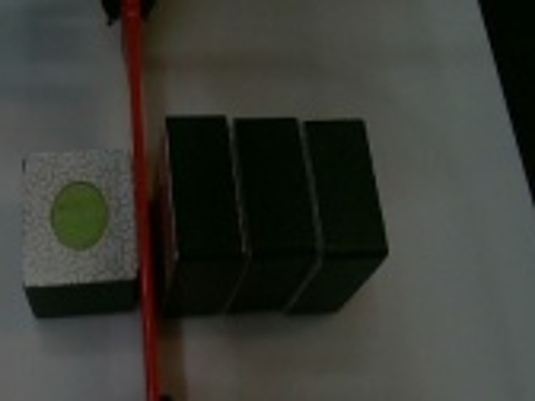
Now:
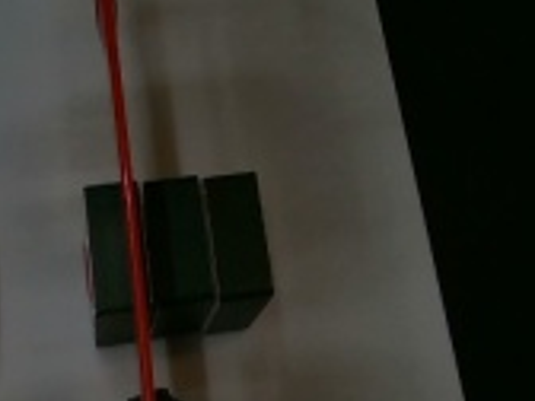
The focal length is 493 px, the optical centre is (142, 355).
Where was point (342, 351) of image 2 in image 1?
[437, 345]
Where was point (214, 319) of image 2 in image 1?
[301, 288]
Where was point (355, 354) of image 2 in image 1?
[452, 350]
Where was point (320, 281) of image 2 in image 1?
[410, 268]
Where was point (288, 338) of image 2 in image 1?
[376, 326]
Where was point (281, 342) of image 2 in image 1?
[369, 329]
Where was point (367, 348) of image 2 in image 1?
[466, 344]
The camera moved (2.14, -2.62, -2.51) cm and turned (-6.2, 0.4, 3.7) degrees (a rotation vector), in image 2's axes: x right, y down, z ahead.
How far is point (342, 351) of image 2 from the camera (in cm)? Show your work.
In image 1: (437, 345)
Lens distortion: small
Without the rotation = (437, 345) rotated by (6.2, -0.4, -3.7) degrees = (432, 272)
Shift in x = 432 − 342 = 90 px
Pixels from centre = 432 − 142 = 290 px
Depth = (focal length × move right − pixels from centre × move ahead) / shift = (493 × 2.14 − 290 × (-2.51)) / 90 = (1055.02 − (-727.9)) / 90 = 1782.92 / 90 = 19.8 cm
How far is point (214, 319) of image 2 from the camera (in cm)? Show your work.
In image 1: (301, 288)
Lens distortion: small, but non-square pixels can throw off triangulation
Estimated depth ≈ 17.8 cm
